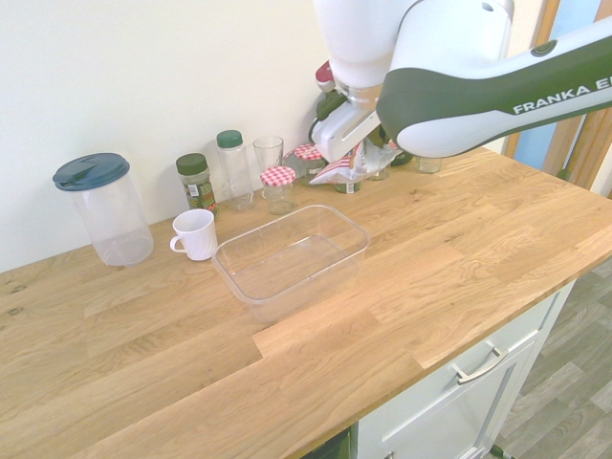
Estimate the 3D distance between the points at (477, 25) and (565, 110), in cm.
9.6
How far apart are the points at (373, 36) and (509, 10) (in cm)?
11.2
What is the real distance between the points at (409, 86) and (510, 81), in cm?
7.1
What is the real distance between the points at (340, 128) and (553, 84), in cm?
25.7
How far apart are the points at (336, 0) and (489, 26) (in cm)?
12.6
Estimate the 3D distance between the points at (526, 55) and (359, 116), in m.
0.239
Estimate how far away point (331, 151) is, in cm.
50.3
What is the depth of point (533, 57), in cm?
25.3
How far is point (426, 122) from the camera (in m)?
0.302
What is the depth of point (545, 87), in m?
0.251
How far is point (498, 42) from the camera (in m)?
0.305
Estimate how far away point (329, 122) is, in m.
0.470
